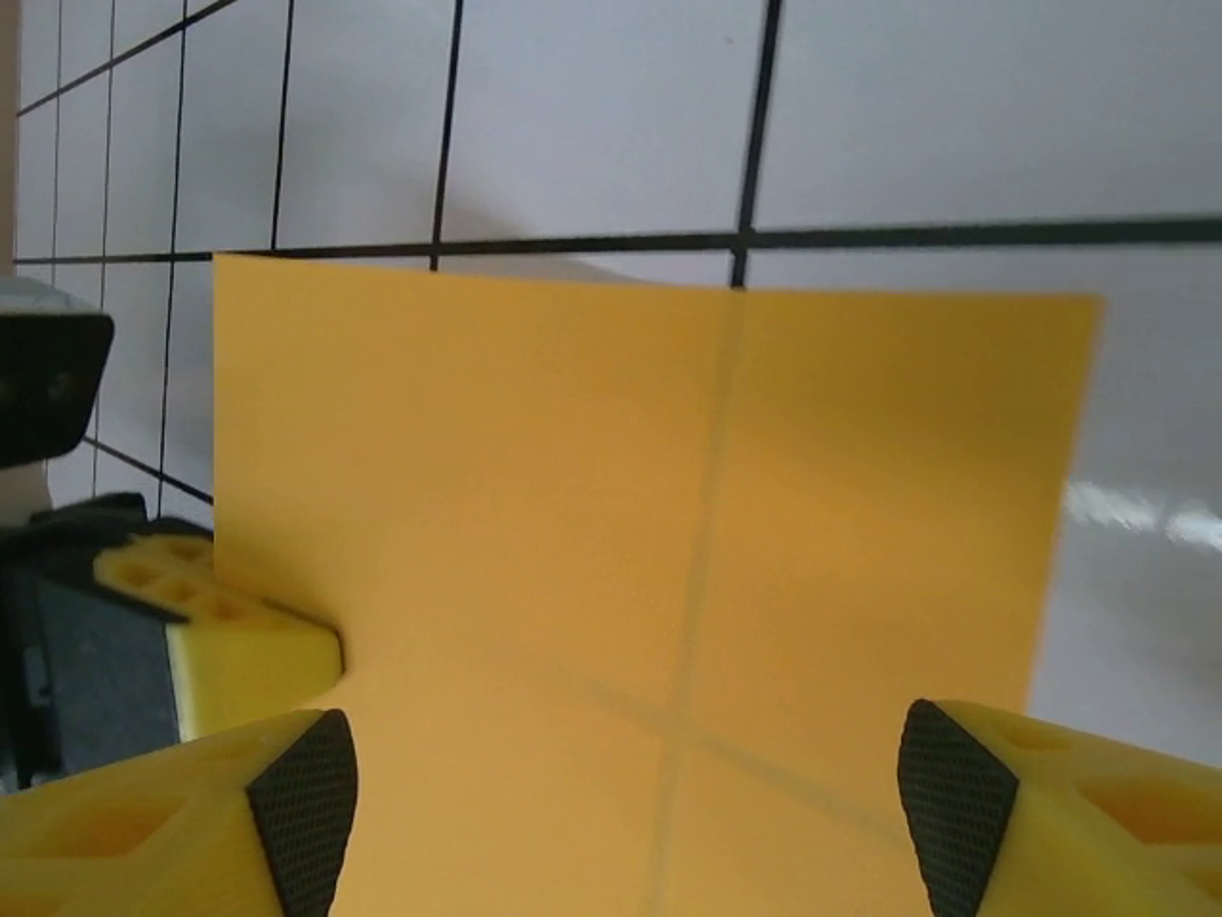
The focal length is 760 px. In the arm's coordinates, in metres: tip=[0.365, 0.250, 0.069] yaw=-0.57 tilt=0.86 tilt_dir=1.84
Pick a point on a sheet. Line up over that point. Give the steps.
Sheet: at (650, 480)
Going straight down, the gripper lands at: (829, 670)
Gap right in the picture ~ -0.037 m
Gap up in the picture ~ 0.036 m
Picture right, in the arm's axes = (cos(yaw), sin(yaw)) = (cos(-0.57), sin(-0.57)) = (0.842, -0.540)
Picture up, in the arm's axes = (-sin(yaw), cos(yaw)) = (0.540, 0.842)
Move = gap right * picture right + gap up * picture up = -0.037 * (0.842, -0.540) + 0.036 * (0.540, 0.842) = (-0.012, 0.050) m
Goal = tip + move = (0.365, 0.250) + (-0.012, 0.050) = (0.353, 0.300) m
Distance to move = sqrt((-0.012)**2 + 0.050**2) = 0.051 m
Already lined up (within 0.02 m)? 0.051 >= 0.02, so no
